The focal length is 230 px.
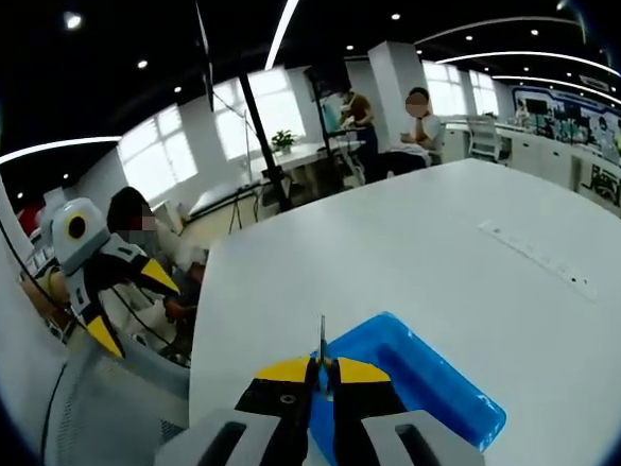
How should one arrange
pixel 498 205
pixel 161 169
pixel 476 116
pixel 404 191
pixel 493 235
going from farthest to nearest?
pixel 161 169 > pixel 476 116 > pixel 404 191 > pixel 498 205 > pixel 493 235

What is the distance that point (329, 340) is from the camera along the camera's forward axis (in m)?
0.256

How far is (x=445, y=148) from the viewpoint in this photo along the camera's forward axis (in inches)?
99.07

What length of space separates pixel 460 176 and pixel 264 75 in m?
4.139

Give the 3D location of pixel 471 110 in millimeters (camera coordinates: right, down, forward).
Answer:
(3993, -3215, 3956)

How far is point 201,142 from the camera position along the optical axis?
3.558m

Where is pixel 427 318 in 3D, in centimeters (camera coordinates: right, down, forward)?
(14.6, 10.6, 23.9)

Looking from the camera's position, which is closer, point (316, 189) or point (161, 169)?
point (316, 189)

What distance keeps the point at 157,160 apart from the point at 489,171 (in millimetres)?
4655

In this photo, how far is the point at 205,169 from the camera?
3.761 meters

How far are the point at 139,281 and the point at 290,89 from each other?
4.449 meters

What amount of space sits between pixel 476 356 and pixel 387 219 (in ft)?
1.209

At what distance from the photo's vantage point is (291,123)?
153.57 inches

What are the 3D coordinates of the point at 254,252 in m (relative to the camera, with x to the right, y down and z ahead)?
(-0.135, 0.045, 0.525)

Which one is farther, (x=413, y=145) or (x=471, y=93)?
(x=471, y=93)

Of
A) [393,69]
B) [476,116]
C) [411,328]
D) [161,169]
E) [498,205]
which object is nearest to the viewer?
[411,328]

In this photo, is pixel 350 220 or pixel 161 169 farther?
pixel 161 169

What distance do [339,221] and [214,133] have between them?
3.978 meters

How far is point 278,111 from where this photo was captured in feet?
12.313

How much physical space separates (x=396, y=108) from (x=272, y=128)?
2.245 meters

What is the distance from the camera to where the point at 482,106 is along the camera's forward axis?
3.923m

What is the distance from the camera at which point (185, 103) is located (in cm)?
316.2

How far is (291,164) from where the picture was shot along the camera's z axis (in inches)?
80.80
